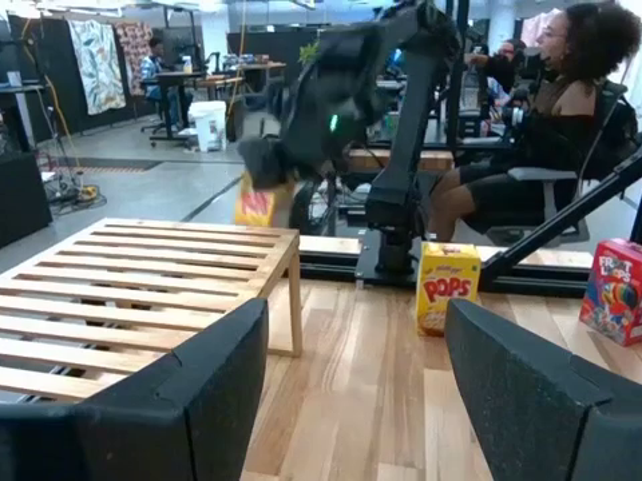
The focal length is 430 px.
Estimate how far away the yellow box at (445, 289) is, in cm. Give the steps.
True size: about 7.5 cm
Edges: (417, 287), (476, 292)
Size in the image = sqrt((476 - 417)^2 + (292 - 287)^2) = 59 px
Distance = focal length * true size / size in the image = 430 * 7.5 / 59 = 54.7 cm
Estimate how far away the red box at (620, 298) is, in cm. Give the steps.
True size: about 12.7 cm
Edges: (608, 337), (639, 246)
Size in the image = sqrt((639 - 608)^2 + (337 - 246)^2) = 96 px
Distance = focal length * true size / size in the image = 430 * 12.7 / 96 = 56.9 cm
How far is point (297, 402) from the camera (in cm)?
47.8
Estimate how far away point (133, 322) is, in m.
0.328
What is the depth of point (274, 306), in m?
0.657
